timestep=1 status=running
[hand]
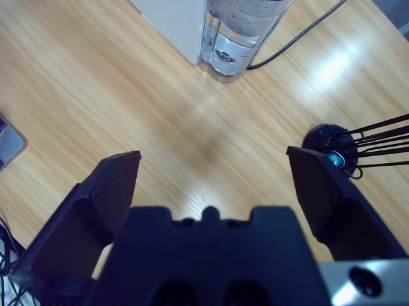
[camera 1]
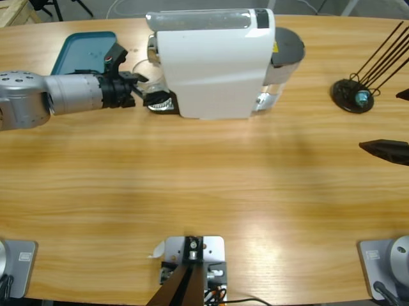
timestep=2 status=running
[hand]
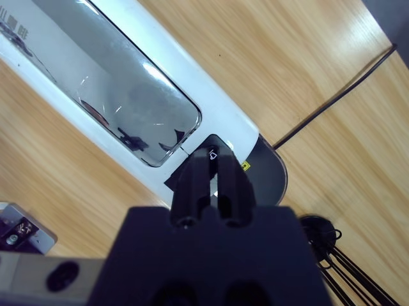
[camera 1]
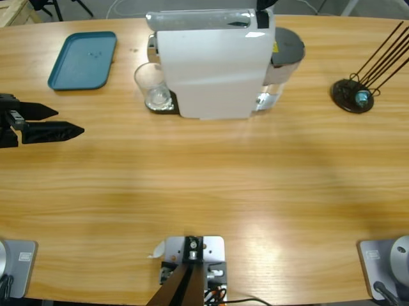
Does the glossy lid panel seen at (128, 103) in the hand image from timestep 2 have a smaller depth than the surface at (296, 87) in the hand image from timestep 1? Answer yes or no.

Yes.

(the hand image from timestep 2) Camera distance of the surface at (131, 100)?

Roughly 11.7 centimetres.

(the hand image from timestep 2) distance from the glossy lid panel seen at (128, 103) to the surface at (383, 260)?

Roughly 59.1 centimetres.

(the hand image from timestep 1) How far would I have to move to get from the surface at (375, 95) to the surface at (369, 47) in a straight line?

Roughly 10.6 centimetres.

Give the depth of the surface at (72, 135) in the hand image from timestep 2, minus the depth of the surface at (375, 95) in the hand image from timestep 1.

-5.1 centimetres.

